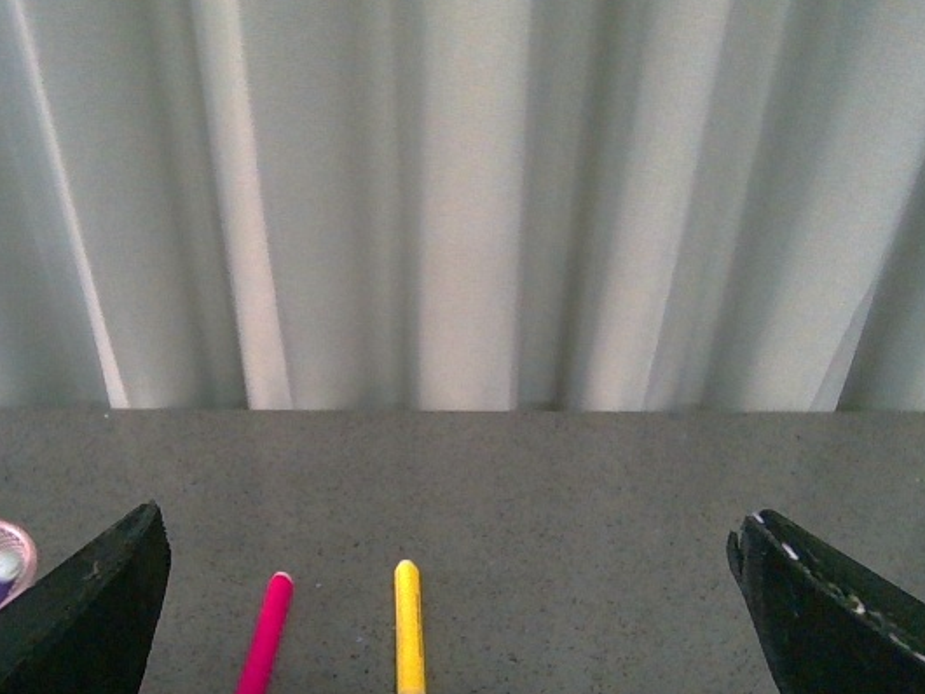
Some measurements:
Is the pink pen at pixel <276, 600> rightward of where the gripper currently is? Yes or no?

no

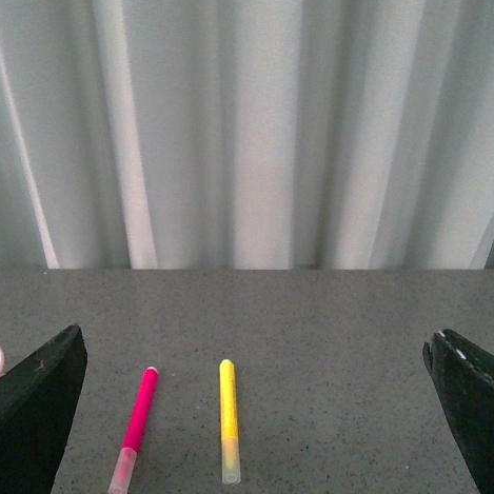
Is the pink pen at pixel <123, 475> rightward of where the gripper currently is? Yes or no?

no

